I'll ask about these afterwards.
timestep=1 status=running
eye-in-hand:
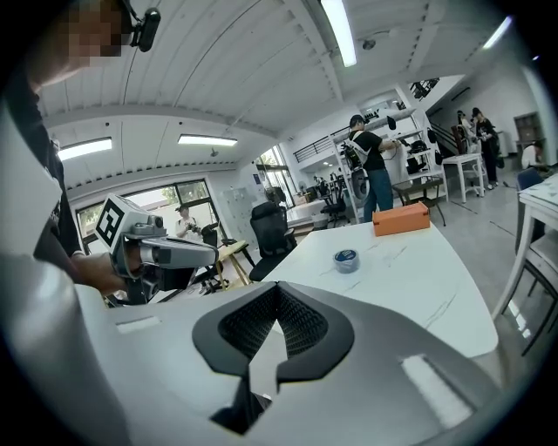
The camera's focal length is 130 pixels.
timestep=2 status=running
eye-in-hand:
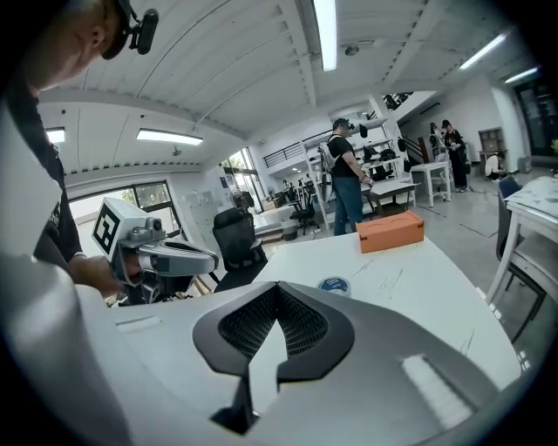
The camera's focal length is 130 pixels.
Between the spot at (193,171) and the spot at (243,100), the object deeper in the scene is the spot at (193,171).
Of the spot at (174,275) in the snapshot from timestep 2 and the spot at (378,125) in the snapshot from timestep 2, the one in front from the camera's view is the spot at (174,275) in the snapshot from timestep 2.
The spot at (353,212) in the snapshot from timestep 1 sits 301 centimeters from the camera.
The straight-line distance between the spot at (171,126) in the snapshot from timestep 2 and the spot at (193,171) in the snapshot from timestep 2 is 210 centimeters.
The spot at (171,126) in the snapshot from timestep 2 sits 164 centimeters from the camera.
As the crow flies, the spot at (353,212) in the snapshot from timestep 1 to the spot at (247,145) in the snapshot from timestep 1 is 346 centimeters.
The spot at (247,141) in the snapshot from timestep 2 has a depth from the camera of 322 centimeters.
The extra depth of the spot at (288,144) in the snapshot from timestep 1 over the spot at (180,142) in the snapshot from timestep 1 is 401 centimeters.
